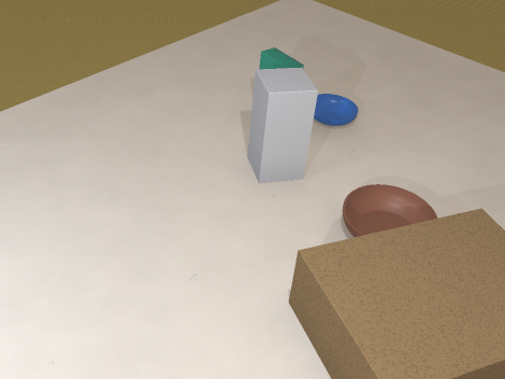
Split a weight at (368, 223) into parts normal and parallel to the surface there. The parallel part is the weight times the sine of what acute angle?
0°.
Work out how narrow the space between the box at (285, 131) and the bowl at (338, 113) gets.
9 cm.
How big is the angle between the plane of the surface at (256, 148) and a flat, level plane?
90°.
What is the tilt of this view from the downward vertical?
52°.
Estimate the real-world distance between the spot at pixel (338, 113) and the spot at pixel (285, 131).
24 cm.
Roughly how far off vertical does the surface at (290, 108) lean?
0°.
